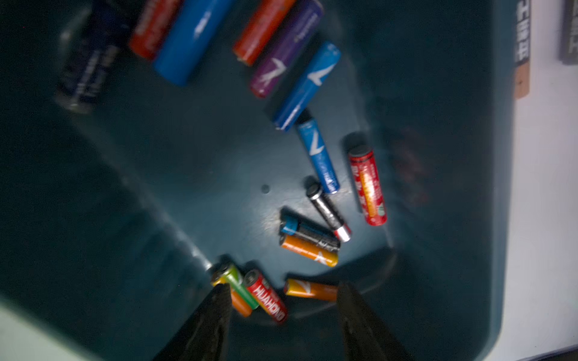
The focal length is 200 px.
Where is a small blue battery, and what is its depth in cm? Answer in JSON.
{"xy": [328, 55], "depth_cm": 9.1}
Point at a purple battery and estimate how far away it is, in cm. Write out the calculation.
Location: (302, 24)
Edge pixels: (276, 41), (297, 55)
Apparent size = √((297 − 276)² + (55 − 41)²) = 25 px
Actual size ≈ 1.1 cm
Depth = focal length × actual size / apparent size = 200 × 1.1 / 25 = 8.8 cm
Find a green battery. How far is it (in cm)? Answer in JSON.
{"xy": [227, 271], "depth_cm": 14.3}
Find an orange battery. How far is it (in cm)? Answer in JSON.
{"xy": [275, 14], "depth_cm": 8.4}
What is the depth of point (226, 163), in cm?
11.8
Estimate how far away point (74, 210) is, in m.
0.089
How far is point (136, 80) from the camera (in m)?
0.098
